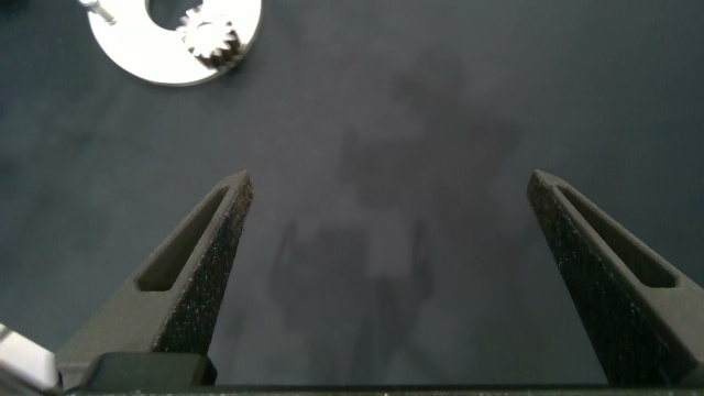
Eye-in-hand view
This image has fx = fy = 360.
the disc located at column 132, row 55 range from camera: 0.294 m.
distance from camera to point column 378, row 273: 0.297 m.
point column 331, row 105 depth value: 0.306 m.
Euclidean distance the disc located at column 132, row 55 to point column 331, row 105: 0.169 m.
measured depth of point column 481, row 156: 0.308 m.
